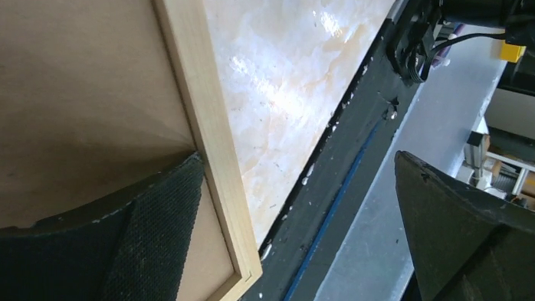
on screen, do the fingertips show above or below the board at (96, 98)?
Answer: below
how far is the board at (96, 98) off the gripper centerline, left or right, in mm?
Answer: 71 mm left
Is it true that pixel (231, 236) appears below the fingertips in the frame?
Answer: yes
